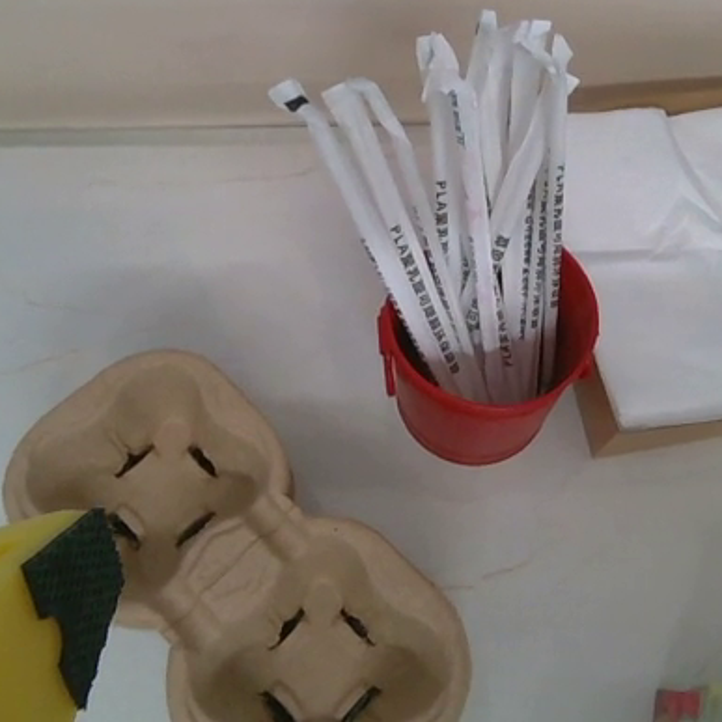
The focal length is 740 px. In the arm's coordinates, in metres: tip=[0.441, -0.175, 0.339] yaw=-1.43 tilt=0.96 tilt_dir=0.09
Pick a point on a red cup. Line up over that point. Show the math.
Red cup: pixel (461, 431)
Spot straight below the gripper: (411, 640)
Gap right in the image ~ 0.024 m
Gap up in the image ~ 0.093 m
Image right, in the arm's axes = (cos(yaw), sin(yaw)) = (cos(-1.43), sin(-1.43)) = (0.140, -0.990)
Image up, in the arm's axes = (-sin(yaw), cos(yaw)) = (0.990, 0.140)
Move = gap right * image right + gap up * image up = 0.024 * (0.140, -0.990) + 0.093 * (0.990, 0.140) = (0.095, -0.011) m
Goal = tip + move = (0.441, -0.175) + (0.095, -0.011) = (0.536, -0.186) m
Distance to move = sqrt(0.095**2 + (-0.011)**2) = 0.096 m
Lined up before the move (within 0.02 m)? 0.096 >= 0.02, so no
